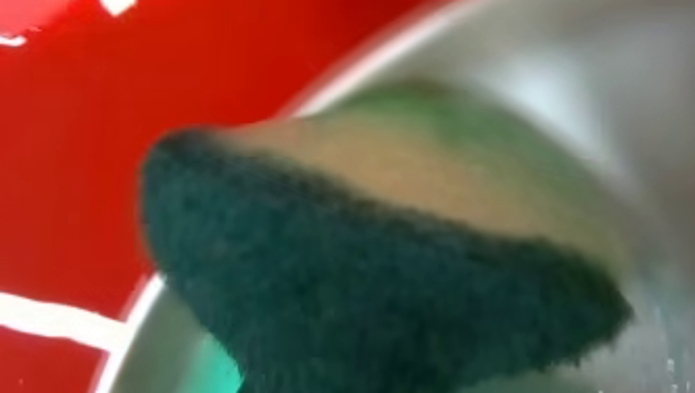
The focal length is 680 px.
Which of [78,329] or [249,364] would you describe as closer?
[249,364]

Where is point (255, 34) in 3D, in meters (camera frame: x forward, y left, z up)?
(0.088, 0.012, 0.021)

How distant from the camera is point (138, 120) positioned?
0.092 m

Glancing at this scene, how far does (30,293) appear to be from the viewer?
0.335 ft

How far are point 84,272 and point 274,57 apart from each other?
0.142 ft

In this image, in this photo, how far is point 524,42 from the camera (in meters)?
0.081

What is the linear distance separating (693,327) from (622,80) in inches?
1.46

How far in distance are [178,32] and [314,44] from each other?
1.8 centimetres

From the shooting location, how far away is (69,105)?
92mm

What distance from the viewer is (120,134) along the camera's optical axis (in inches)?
3.66

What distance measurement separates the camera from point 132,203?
0.317 feet

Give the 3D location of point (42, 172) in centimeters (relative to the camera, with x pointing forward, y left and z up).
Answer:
(9.5, 4.3, 0.3)

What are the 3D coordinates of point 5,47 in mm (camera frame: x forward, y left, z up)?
(89, 46, 20)

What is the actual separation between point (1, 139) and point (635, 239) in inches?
3.44

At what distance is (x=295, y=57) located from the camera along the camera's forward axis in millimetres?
89

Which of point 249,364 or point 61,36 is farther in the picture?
point 61,36

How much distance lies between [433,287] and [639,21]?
0.136 ft

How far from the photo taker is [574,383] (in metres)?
0.098

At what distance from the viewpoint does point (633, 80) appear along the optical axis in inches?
3.25

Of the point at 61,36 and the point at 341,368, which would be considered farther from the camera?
the point at 61,36

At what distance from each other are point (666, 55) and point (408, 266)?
1.70 inches
